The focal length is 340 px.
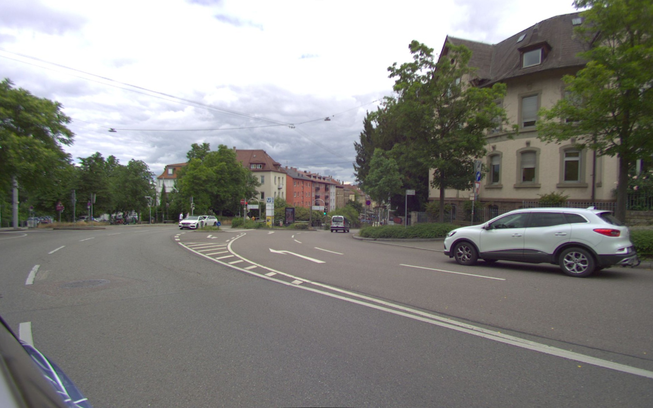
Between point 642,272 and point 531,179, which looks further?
point 531,179

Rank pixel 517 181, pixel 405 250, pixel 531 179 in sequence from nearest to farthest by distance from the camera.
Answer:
1. pixel 405 250
2. pixel 517 181
3. pixel 531 179

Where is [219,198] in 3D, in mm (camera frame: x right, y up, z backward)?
(-16844, 669, -56058)

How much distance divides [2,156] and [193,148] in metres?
43.2

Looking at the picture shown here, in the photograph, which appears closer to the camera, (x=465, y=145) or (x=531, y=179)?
(x=465, y=145)

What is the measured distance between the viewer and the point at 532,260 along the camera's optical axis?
8392mm

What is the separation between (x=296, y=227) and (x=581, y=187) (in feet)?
87.4

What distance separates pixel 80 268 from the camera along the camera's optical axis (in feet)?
30.4

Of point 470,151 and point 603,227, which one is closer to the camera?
point 603,227

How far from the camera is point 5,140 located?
2289cm

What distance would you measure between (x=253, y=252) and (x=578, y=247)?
10585 millimetres

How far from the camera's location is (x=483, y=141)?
67.1 feet

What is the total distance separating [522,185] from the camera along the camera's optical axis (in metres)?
22.8

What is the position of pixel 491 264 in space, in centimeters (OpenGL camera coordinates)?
(467, -164, -933)

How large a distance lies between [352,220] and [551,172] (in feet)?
145

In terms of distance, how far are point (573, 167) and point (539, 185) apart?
6.08m

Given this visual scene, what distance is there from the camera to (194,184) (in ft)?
164

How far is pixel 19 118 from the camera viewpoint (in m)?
22.7

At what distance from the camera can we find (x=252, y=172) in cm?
7862

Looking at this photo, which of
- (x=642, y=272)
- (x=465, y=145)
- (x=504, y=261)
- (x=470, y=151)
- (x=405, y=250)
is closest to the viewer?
(x=642, y=272)

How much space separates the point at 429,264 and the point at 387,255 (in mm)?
2708

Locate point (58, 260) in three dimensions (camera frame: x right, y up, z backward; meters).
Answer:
(-8.23, -1.77, -10.63)

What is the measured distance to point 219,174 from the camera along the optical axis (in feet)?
179
